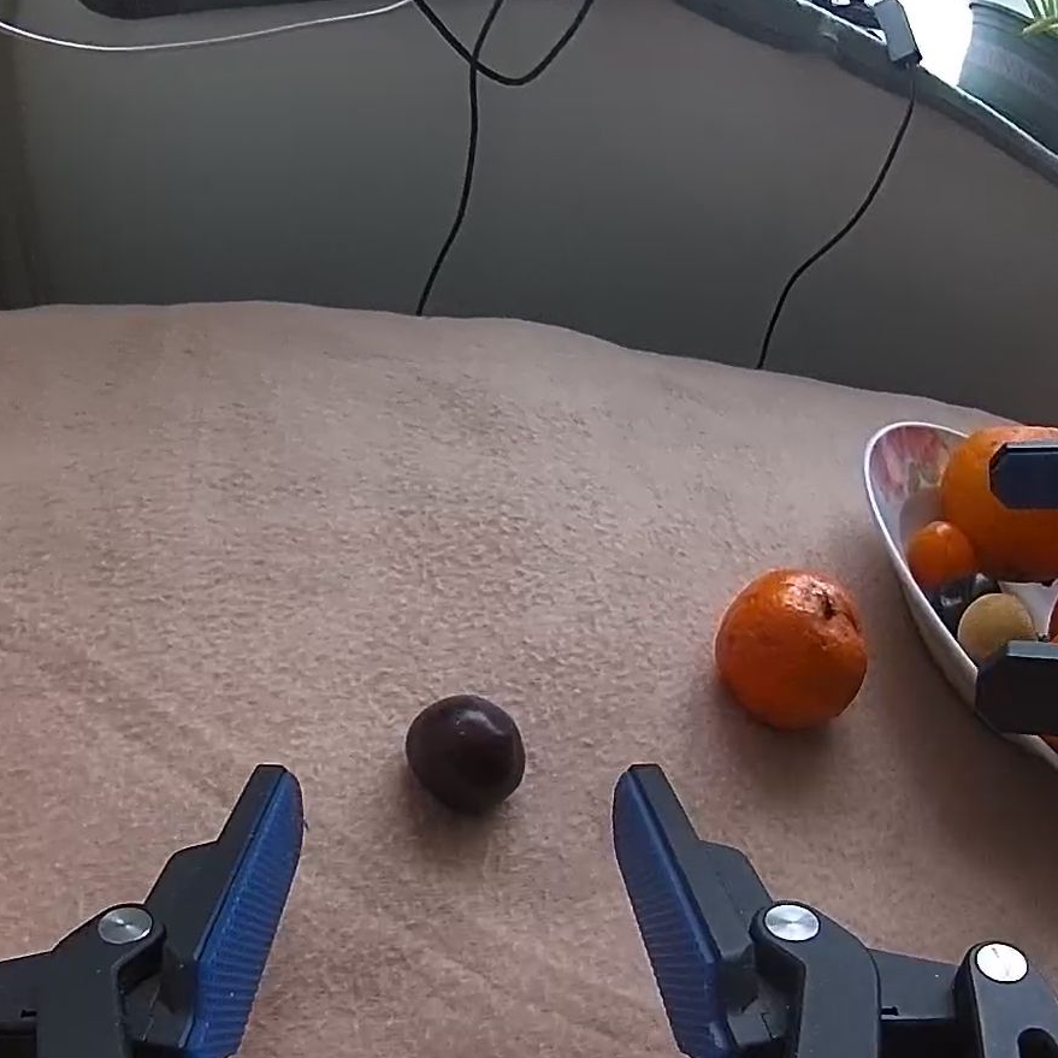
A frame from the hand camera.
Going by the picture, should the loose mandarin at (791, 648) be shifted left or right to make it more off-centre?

right

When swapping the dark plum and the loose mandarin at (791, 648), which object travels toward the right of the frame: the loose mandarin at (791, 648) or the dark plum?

the dark plum

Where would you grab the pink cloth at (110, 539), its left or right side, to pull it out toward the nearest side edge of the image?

left

